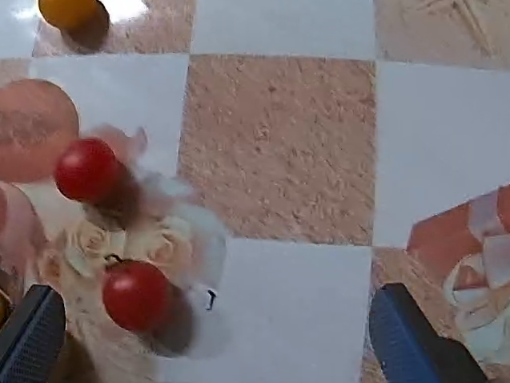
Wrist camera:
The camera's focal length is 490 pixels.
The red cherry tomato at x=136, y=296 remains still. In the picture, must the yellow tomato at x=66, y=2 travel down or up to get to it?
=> Down.
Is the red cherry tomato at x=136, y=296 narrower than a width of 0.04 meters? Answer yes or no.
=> Yes.
